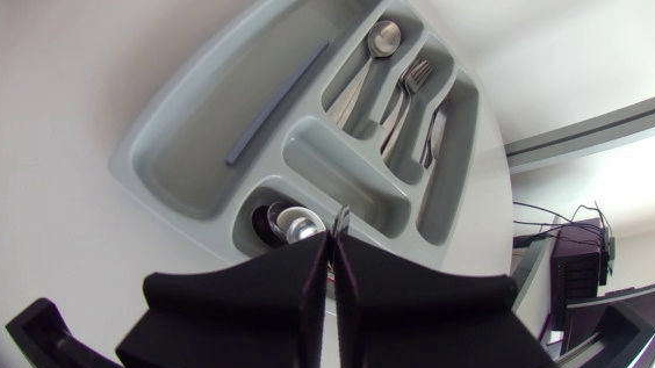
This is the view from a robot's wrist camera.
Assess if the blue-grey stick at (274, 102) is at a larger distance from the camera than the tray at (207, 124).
yes
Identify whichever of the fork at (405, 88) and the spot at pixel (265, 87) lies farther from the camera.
the fork at (405, 88)
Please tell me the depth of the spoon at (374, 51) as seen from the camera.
~287 mm
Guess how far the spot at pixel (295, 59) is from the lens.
~242 mm
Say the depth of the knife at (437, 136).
~328 mm
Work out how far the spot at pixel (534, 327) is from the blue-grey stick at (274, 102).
~886 mm
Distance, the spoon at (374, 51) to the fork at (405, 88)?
~62 mm
